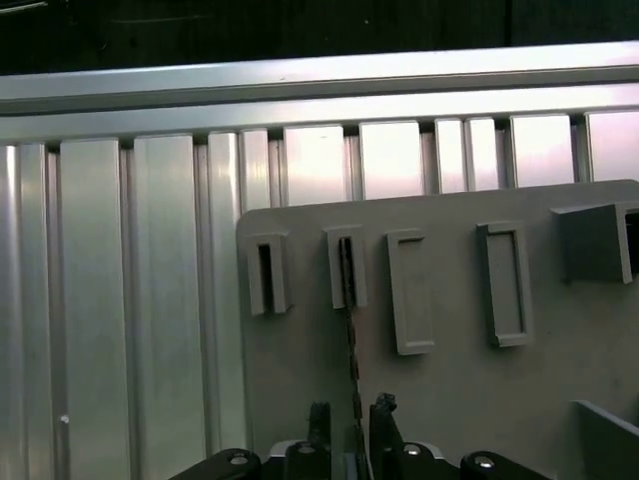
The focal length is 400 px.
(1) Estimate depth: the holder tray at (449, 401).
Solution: about 196 mm
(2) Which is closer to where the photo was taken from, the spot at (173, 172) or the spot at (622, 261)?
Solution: the spot at (622, 261)
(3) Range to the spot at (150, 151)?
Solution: about 205 mm
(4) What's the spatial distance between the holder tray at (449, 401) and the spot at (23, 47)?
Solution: about 1333 mm
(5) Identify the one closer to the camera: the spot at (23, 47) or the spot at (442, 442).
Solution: the spot at (442, 442)
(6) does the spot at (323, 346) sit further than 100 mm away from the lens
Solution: yes
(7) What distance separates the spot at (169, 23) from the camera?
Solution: about 1030 mm
